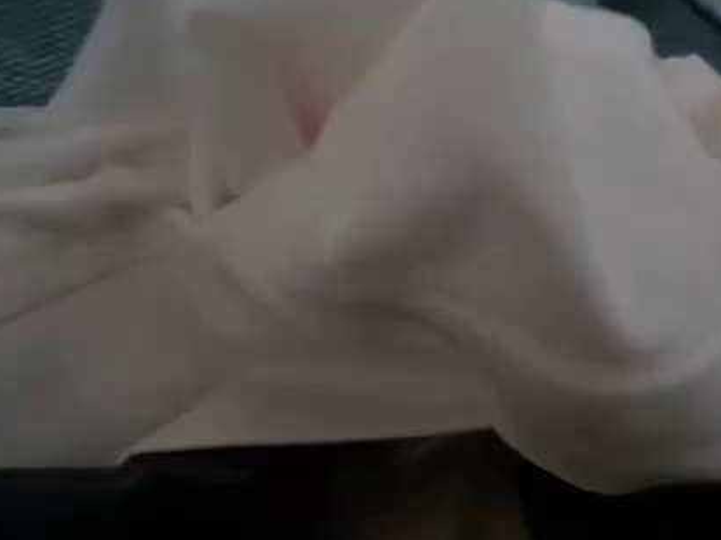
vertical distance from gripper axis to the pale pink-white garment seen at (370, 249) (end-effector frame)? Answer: 31 millimeters up
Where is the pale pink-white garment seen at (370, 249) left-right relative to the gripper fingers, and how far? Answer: 9 millimeters to the left
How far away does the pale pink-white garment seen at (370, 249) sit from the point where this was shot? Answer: 71 millimeters
